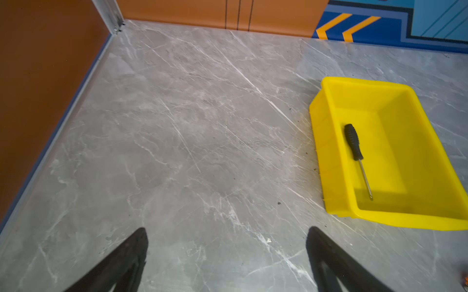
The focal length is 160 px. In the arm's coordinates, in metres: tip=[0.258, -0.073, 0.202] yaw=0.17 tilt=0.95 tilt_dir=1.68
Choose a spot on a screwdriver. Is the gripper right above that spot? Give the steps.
Screwdriver: at (350, 132)
Where the gripper would land: (221, 235)
Gap right in the picture ~ 0.263 m
Gap up in the picture ~ 0.176 m
Picture right, in the arm's axes = (cos(yaw), sin(yaw)) = (cos(0.17), sin(0.17)) = (0.986, 0.169)
Picture up, in the arm's axes = (-sin(yaw), cos(yaw)) = (-0.169, 0.986)
Move = gap right * picture right + gap up * picture up = 0.263 * (0.986, 0.169) + 0.176 * (-0.169, 0.986) = (0.230, 0.218) m
Goal = tip + move = (0.258, -0.073) + (0.230, 0.218) = (0.488, 0.145) m
Length of the move = sqrt(0.230**2 + 0.218**2) = 0.317 m
Lined up (within 0.02 m)? 0.317 >= 0.02, so no
